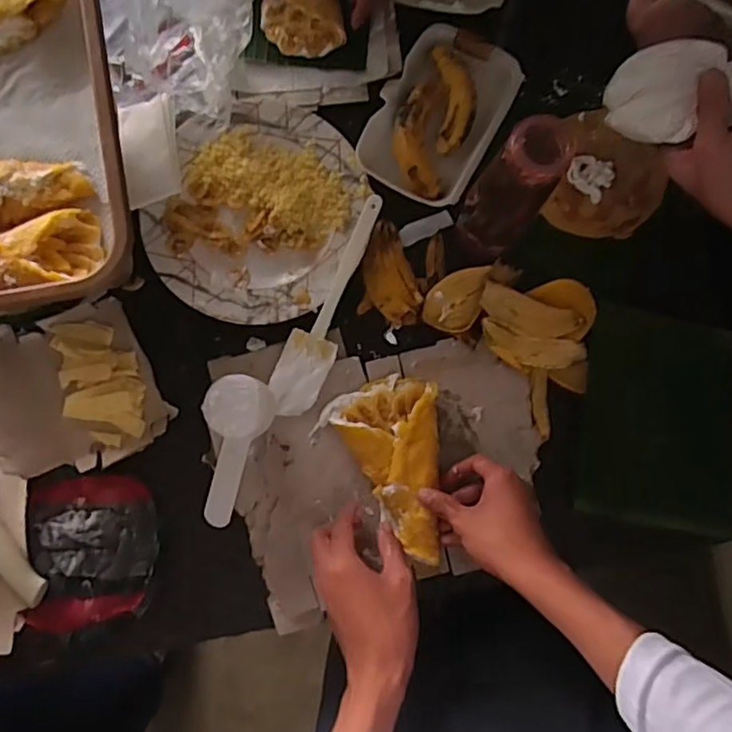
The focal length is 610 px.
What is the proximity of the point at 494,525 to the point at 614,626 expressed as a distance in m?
0.121

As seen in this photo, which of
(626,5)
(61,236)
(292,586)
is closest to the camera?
(61,236)

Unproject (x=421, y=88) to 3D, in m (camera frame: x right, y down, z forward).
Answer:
(0.057, -0.284, 0.629)

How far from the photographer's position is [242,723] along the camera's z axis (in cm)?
127.7

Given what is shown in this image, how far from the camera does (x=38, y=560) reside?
0.578 metres

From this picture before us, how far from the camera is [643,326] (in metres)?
0.609

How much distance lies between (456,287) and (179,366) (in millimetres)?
286

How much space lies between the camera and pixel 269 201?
612 millimetres

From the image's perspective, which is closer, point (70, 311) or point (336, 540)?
point (336, 540)

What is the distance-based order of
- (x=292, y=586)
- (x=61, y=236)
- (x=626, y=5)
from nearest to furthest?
(x=61, y=236) < (x=292, y=586) < (x=626, y=5)

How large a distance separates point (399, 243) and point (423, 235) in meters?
0.028

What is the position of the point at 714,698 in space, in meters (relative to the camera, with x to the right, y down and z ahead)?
(0.203, 0.194, 0.359)

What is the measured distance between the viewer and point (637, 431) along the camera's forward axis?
612 millimetres

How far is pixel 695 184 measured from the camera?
0.486 meters

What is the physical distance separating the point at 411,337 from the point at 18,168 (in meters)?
0.383

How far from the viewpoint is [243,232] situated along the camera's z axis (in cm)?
62.2

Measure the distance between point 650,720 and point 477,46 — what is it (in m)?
0.600

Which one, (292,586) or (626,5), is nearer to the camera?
(292,586)

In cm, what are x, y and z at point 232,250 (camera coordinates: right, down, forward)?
(-13.5, -11.7, 62.1)

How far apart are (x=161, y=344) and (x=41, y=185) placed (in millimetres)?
174

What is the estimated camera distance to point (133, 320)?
612mm

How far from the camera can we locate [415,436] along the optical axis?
580mm

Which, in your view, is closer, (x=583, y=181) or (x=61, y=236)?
(x=61, y=236)
